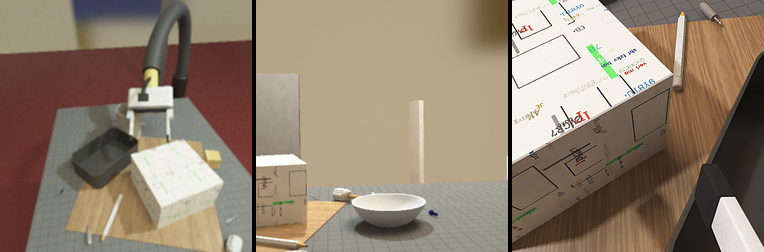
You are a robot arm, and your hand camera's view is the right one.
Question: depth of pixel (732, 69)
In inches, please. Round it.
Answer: 11 in

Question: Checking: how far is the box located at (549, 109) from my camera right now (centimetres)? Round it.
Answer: 13 cm

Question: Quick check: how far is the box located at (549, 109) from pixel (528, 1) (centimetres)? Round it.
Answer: 11 cm

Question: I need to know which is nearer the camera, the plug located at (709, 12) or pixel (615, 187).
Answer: Pixel (615, 187)

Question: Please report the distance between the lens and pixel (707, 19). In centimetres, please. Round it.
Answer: 31 cm

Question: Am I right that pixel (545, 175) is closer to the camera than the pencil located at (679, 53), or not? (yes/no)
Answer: Yes

